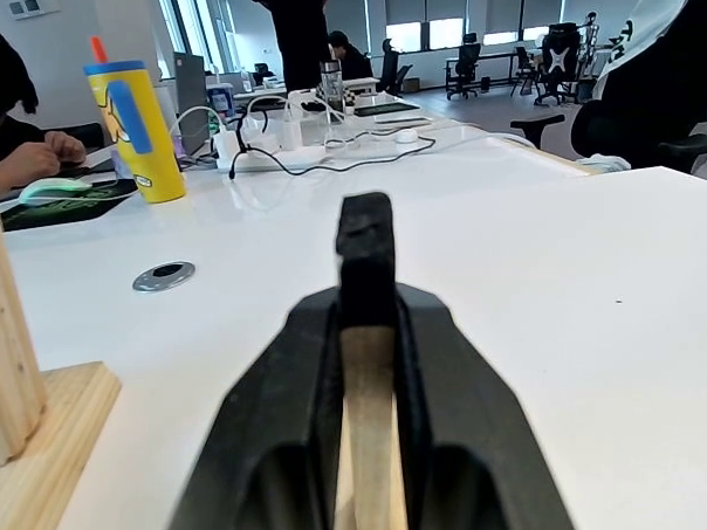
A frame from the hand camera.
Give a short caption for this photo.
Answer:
A black gripper reaches over a white desk in an office with people working nearby.
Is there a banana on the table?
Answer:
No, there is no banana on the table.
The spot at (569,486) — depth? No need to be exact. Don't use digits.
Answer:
One hundred forty-four millimetres
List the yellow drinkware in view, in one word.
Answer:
Tumbler
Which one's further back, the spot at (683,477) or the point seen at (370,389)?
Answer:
The spot at (683,477)
